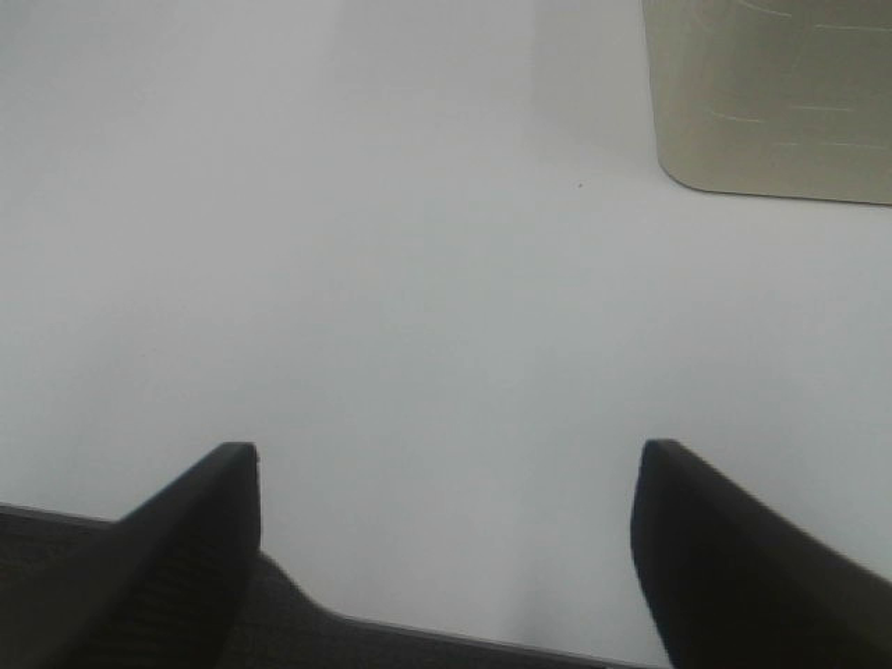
You're trying to reach the beige bin at <772, 89>. Move left or right?
right

How far forward is the beige bin at <772, 89>, measured from the fingertips along where the gripper points in mm?
291 millimetres

Where does the beige bin at <772, 89> lie vertically with respect to the gripper's line of approach, according to the wrist camera in mm?
48 millimetres up

